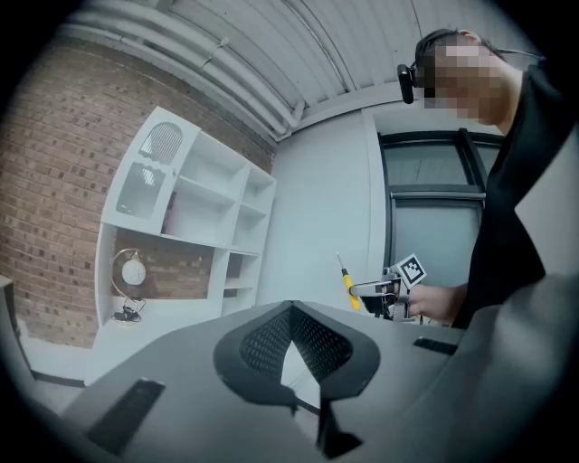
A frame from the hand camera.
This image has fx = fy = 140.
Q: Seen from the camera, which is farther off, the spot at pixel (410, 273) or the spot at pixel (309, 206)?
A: spot at pixel (309, 206)
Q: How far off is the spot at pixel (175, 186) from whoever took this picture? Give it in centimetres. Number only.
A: 71.2
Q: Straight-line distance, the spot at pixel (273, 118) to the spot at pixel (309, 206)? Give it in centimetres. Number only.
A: 97.2
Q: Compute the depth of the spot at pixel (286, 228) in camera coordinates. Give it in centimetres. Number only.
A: 121.2
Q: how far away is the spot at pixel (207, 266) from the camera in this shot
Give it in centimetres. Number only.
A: 101.7
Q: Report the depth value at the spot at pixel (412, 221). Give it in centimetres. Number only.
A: 86.3
